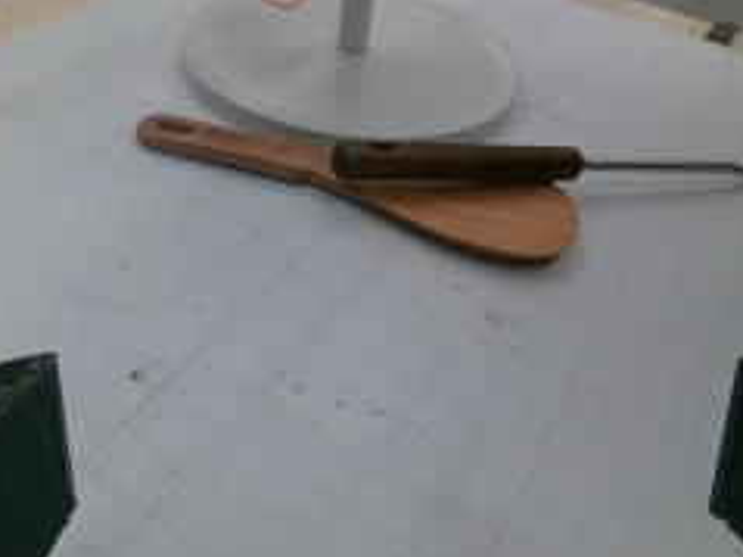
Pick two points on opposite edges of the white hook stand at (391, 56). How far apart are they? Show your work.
Actual size ≈ 20.1 cm
Endpoints: (184, 56), (508, 56)
Size in pixels = 508 − 184 = 324 px
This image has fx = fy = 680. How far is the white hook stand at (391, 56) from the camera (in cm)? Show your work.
Distance from the camera = focal length × actual size / size in pixels = 680 × 20.1 / 324 = 42.2 cm
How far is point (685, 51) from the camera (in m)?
0.49
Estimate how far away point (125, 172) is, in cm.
32.6
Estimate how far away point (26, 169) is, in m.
0.32
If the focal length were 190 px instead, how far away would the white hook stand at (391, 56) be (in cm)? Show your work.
Distance from the camera = focal length × actual size / size in pixels = 190 × 20.1 / 324 = 11.8 cm
